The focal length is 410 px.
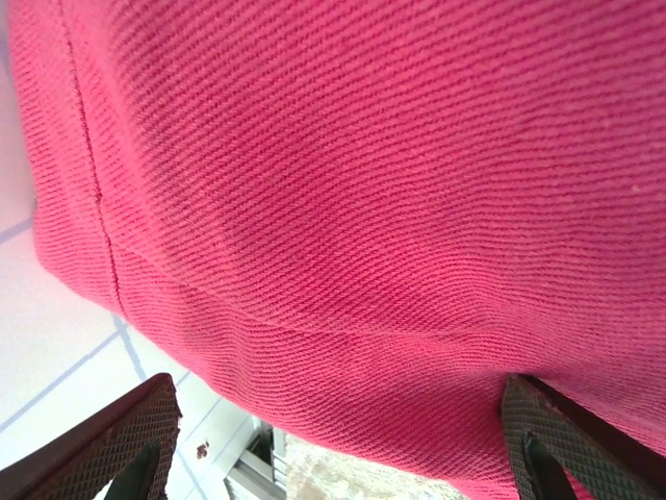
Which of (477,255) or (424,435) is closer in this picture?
(477,255)

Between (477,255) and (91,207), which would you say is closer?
(477,255)

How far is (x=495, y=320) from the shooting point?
82 mm

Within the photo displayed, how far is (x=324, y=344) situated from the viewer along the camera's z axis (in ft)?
0.301

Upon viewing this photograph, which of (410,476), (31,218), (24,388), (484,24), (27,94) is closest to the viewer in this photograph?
(484,24)

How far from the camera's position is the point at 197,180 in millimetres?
76

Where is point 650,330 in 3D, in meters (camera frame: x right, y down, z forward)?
(0.056, 0.013, 0.071)

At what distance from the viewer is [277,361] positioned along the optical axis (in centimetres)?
9.6

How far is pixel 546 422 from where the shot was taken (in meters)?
0.074

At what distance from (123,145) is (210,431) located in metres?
0.264

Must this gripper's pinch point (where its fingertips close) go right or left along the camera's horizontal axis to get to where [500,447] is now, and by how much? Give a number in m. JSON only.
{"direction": "right", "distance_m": 0.038}

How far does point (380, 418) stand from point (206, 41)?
0.085m

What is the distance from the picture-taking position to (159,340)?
4.45 inches

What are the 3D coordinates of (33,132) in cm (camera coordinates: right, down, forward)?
(-7.1, -2.9, 9.7)

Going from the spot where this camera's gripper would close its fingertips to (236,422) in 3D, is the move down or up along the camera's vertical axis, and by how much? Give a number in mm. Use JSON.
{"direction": "down", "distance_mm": 105}

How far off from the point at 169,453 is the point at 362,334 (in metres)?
0.051

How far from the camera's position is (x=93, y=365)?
161 millimetres

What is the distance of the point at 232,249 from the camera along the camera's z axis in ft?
0.266

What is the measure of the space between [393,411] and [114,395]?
0.142 meters

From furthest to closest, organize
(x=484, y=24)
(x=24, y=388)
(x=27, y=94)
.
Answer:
1. (x=24, y=388)
2. (x=27, y=94)
3. (x=484, y=24)

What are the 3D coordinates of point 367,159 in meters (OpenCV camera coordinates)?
(0.006, -0.016, 0.069)

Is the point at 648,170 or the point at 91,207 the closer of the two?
the point at 648,170

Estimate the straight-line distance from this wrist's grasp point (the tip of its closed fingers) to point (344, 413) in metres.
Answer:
0.005

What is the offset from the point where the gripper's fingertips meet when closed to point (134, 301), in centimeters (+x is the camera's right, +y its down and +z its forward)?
(-5.4, -2.0, 1.2)

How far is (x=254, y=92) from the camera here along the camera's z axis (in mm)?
66

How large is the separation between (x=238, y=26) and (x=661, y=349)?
9.0cm

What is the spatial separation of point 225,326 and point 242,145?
0.160 feet
